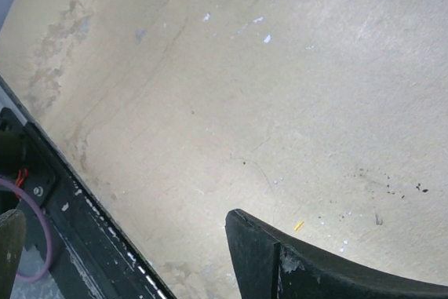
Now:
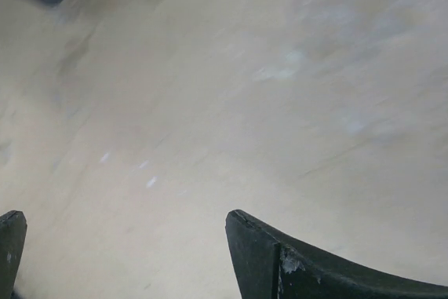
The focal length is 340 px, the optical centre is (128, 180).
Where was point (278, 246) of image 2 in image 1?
on the gripper
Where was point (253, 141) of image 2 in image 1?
out of view
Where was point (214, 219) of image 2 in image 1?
[355, 74]
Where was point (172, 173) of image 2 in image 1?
[299, 24]
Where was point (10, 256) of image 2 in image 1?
on the gripper
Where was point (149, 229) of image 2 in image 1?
[257, 94]
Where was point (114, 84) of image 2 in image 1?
out of view
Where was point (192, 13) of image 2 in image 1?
out of view
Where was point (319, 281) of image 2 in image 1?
on the gripper
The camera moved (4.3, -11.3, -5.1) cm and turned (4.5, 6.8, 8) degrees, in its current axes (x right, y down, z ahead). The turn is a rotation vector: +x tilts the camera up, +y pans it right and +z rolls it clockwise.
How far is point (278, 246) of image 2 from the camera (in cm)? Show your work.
Same point in image 1: it moves with the camera, so can't triangulate
Estimated depth ≈ 10.0 cm
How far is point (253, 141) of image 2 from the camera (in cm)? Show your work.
Same point in image 1: out of view, so can't triangulate
Estimated depth ≈ 30.1 cm
